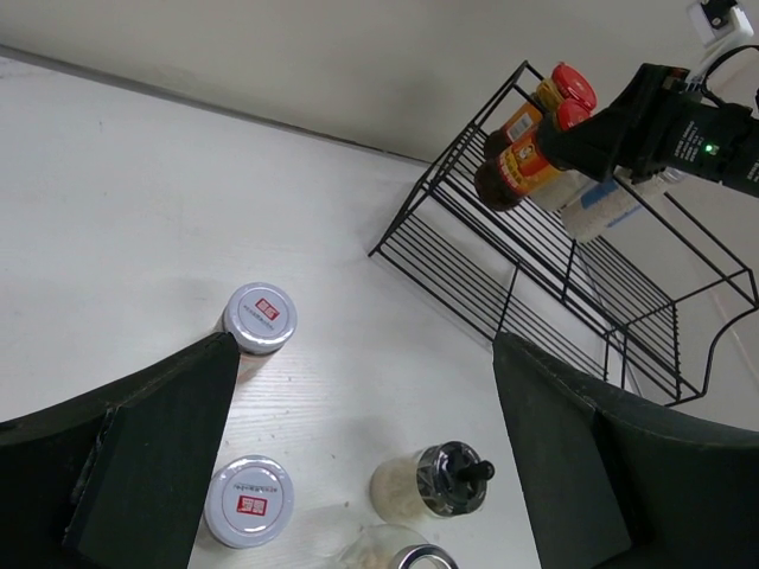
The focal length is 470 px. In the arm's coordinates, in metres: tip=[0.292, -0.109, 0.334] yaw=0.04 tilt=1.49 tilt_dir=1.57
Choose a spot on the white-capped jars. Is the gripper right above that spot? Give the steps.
White-capped jars: pixel (249, 500)
Where the gripper would land: (186, 499)
Offset right in the picture ≈ 0.030 m
Offset up in the picture ≈ -0.012 m
Picture right, in the arm's axes = (cos(yaw), sin(yaw)) = (cos(0.04), sin(0.04)) = (0.999, 0.040)
Picture up, in the arm's axes = (-sin(yaw), cos(yaw)) = (-0.040, 0.999)
Move = offset right × picture right + offset up × picture up = 0.030 × (0.999, 0.040) + (-0.012) × (-0.040, 0.999) = (0.030, -0.011) m
Target = tip + move = (0.292, -0.109) + (0.030, -0.011) = (0.322, -0.120) m
Length of the move = √(0.030² + (-0.011)²) = 0.032 m
Lined up (within 0.02 m)? 0.032 ≥ 0.02, so no
